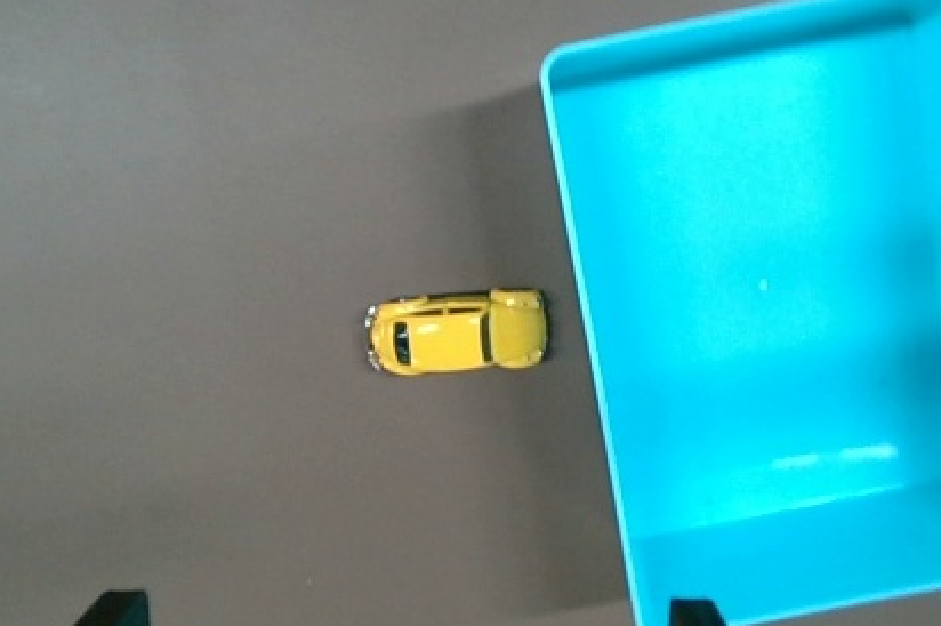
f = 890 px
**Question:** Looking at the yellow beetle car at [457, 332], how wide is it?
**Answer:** About 1.8 inches.

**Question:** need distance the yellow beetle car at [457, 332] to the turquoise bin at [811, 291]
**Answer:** About 8.9 inches.

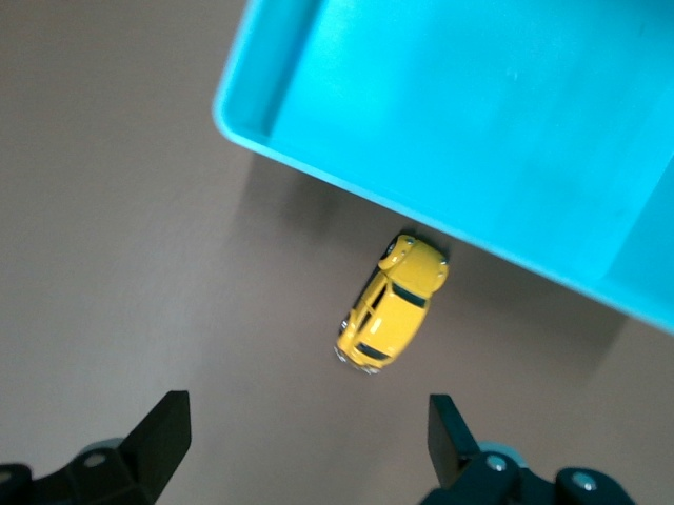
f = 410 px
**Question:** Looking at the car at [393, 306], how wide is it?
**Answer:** About 2.0 inches.

